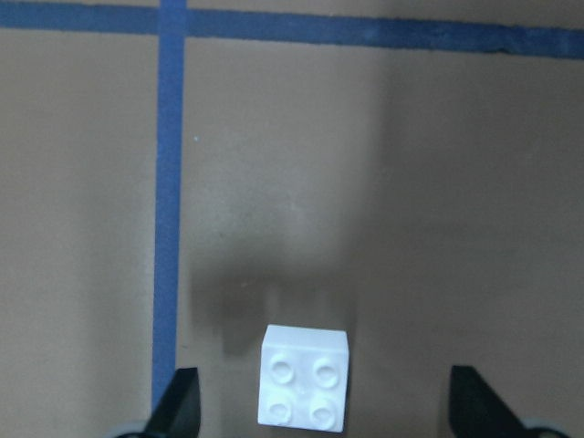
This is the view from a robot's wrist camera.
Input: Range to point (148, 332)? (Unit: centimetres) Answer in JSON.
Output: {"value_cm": 17.9}
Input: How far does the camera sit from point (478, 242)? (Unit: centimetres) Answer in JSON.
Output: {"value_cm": 16.4}
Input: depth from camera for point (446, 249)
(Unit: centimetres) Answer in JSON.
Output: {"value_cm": 16.5}
